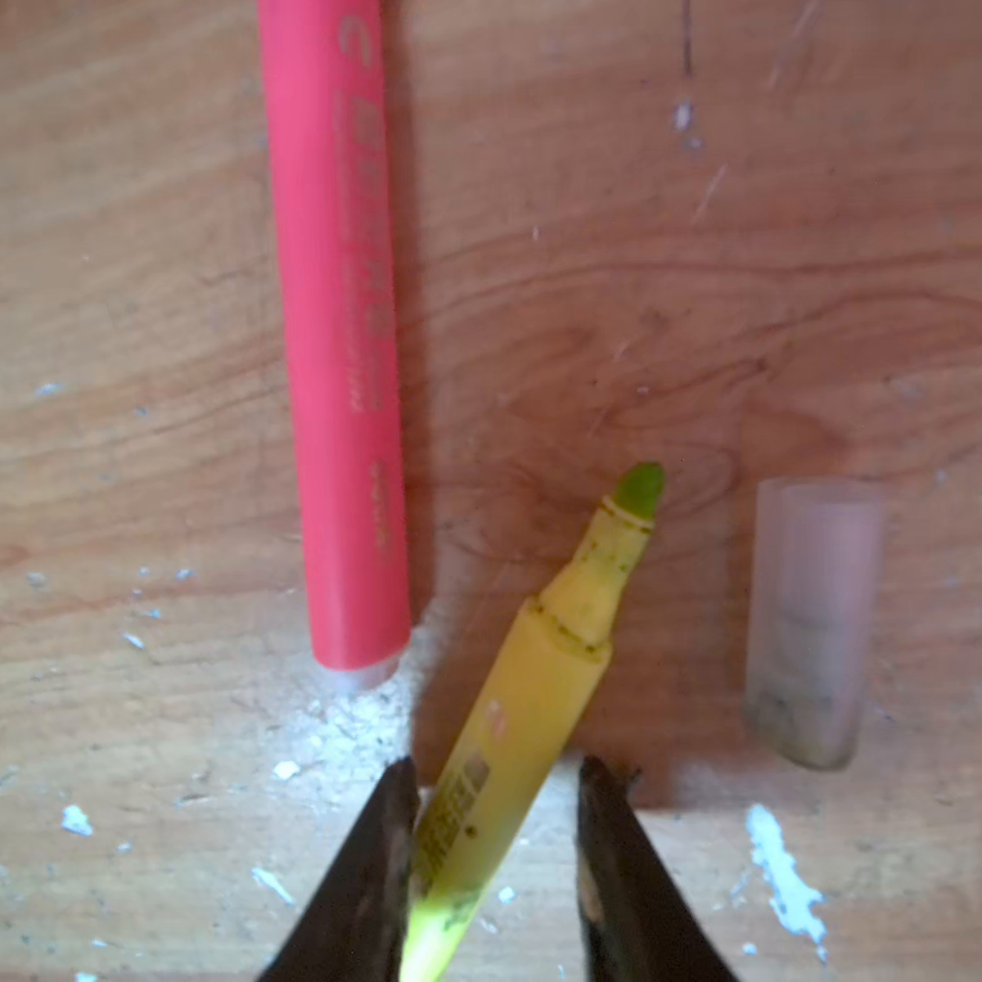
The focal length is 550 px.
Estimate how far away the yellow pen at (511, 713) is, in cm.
8.3
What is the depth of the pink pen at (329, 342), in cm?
7.2
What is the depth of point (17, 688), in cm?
10.8
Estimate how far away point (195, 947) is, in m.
0.12
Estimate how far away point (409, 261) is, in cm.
8.1
